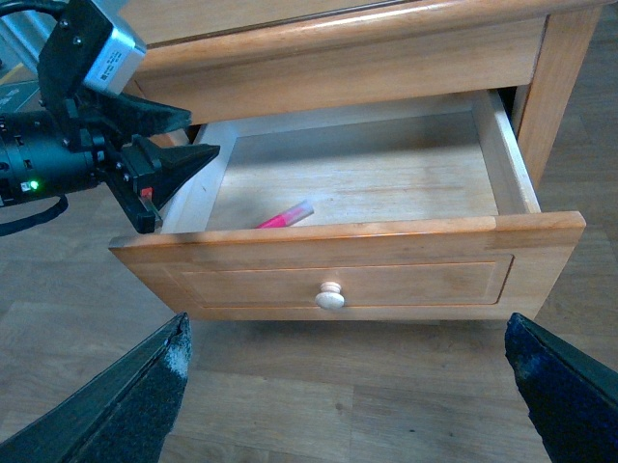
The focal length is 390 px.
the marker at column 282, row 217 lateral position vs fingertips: Left by 41 millimetres
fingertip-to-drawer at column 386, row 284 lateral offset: Right by 56 millimetres
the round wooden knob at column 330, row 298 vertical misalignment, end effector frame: Down by 136 millimetres
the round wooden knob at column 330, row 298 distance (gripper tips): 222 millimetres
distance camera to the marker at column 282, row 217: 444 millimetres
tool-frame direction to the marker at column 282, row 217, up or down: Down
